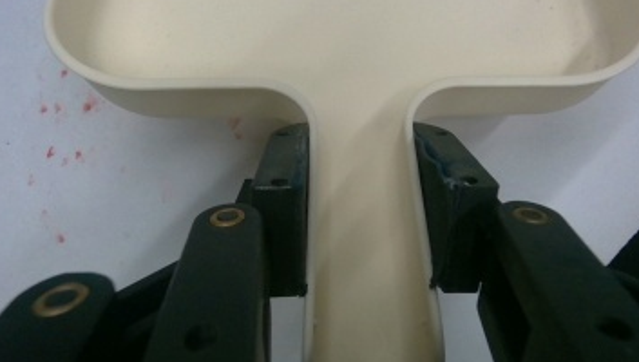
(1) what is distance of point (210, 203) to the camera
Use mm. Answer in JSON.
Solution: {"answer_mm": 151}
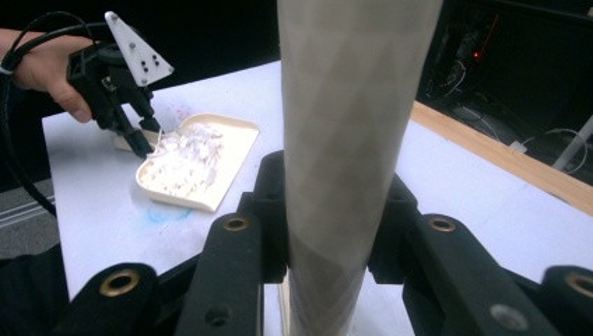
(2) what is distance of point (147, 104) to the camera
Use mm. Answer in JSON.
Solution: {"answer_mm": 402}
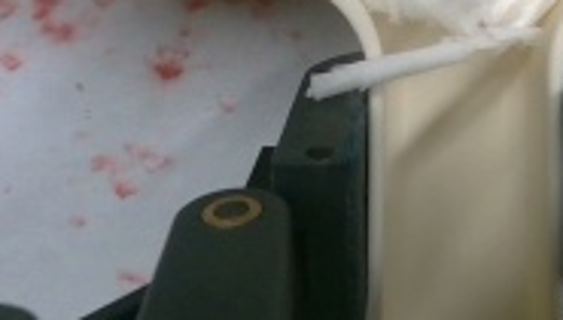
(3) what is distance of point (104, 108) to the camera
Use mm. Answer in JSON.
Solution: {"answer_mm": 116}
